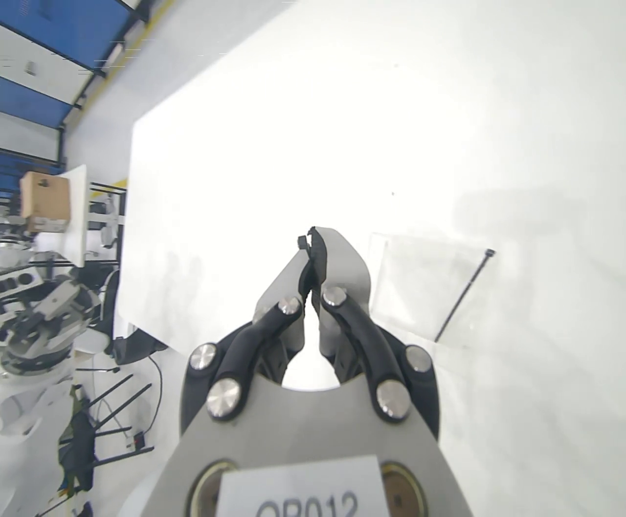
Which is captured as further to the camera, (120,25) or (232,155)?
(120,25)

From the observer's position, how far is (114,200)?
94.59 inches

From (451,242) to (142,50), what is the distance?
326.2cm

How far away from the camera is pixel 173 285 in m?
0.480

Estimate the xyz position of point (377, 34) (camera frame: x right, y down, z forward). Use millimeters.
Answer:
(68, -236, 241)

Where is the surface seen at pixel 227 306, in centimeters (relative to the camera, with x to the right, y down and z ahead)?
(-14.9, 9.9, 37.4)

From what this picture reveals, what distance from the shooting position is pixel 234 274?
36.8 centimetres

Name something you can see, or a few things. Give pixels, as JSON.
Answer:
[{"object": "zip tie", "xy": [301, 241]}, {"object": "clear bag", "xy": [420, 275]}]

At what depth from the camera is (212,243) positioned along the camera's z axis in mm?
407

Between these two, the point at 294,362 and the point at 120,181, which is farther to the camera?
the point at 120,181

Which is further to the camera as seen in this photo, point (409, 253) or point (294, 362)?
point (294, 362)

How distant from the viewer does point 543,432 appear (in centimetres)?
16.4

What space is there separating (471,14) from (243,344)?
31.3 cm

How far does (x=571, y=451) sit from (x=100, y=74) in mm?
4414

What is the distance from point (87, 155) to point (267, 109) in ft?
14.095

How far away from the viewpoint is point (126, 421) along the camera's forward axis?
7.698 ft

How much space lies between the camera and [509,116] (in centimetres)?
17.9

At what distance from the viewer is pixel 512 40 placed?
0.178m
